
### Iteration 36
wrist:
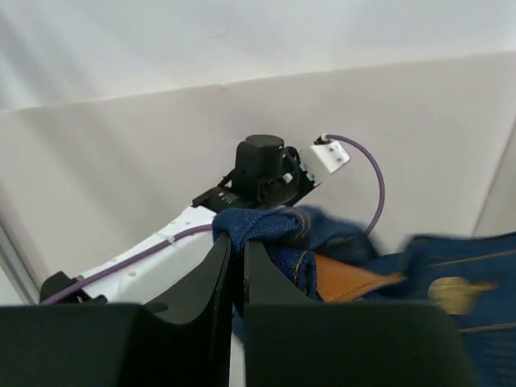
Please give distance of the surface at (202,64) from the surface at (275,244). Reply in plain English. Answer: Estimated: 0.521 meters.
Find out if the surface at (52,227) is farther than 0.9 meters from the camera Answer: no

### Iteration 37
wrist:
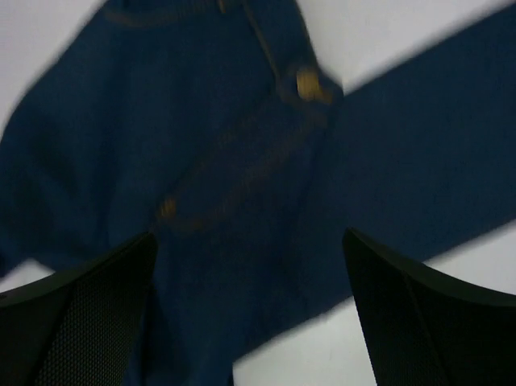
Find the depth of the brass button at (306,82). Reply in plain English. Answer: Around 0.277 meters.

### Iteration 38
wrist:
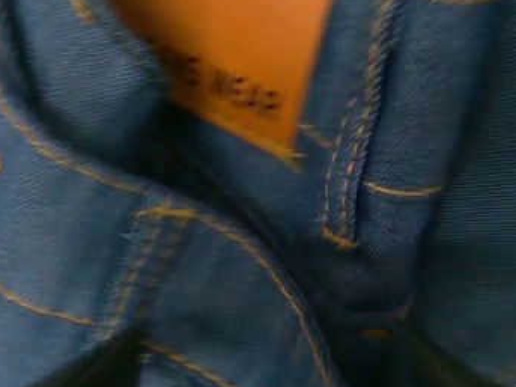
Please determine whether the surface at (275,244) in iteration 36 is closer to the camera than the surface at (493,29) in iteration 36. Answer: yes
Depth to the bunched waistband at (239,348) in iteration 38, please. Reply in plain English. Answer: Approximately 0.136 meters.
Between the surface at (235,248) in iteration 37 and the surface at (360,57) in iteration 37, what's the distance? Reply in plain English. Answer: It comes to 0.208 meters.
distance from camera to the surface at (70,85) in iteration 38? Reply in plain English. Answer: Depth: 0.132 meters.
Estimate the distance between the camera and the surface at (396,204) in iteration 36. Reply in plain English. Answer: Roughly 0.824 meters.
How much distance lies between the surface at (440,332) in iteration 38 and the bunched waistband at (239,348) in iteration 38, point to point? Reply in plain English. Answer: ~0.050 meters
